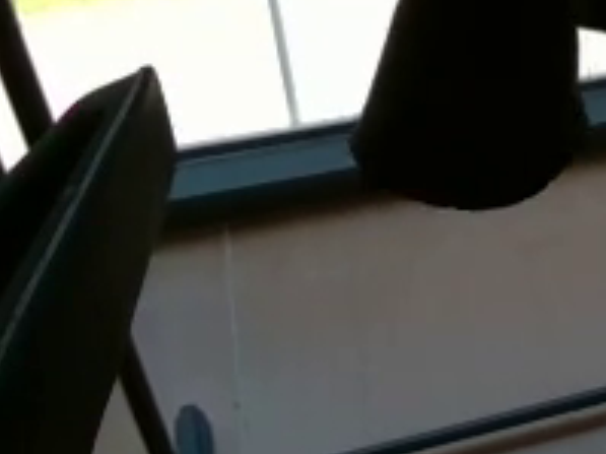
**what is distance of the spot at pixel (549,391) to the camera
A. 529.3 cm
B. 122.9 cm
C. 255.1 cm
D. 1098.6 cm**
B. 122.9 cm

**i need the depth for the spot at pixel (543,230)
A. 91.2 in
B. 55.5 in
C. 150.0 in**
B. 55.5 in

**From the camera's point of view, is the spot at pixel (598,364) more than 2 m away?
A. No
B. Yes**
A. No

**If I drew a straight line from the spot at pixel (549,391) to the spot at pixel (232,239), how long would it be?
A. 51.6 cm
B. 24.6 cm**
A. 51.6 cm

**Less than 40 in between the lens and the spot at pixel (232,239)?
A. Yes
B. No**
B. No

